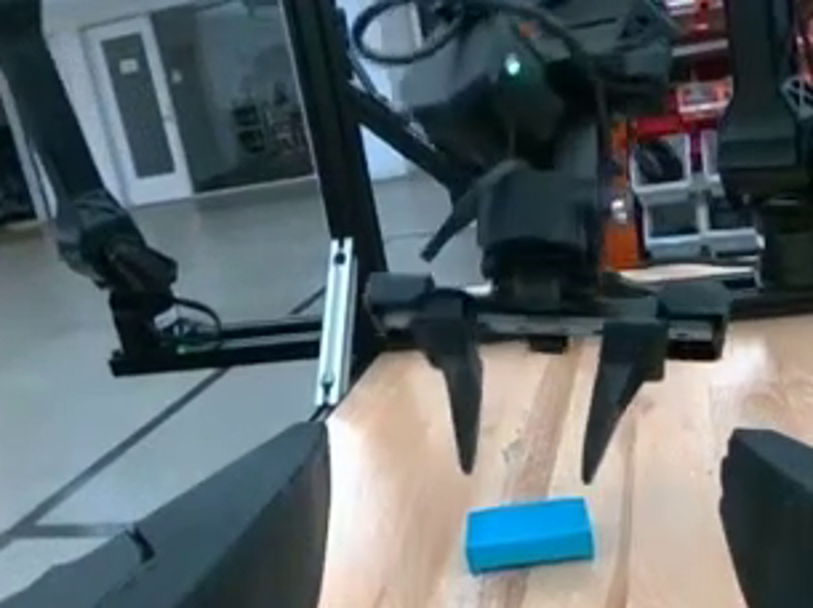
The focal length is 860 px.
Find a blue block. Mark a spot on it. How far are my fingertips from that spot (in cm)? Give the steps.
Where the fingertips would meet: pixel (522, 454), depth ~ 10.9 cm
Blue block: pixel (521, 534), depth ~ 41.9 cm
Forward = object depth - fingertip depth = 41.9 - 10.9 = 31.0 cm
Right of the fingertips ~ 3.0 cm
Down from the fingertips ~ 9.2 cm
Distance = sqrt(forward**2 + right**2 + down**2) = sqrt(31.0**2 + 3.0**2 + 9.2**2) = 32.5 cm
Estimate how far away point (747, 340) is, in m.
0.64
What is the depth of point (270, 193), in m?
5.23
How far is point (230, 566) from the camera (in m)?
0.07
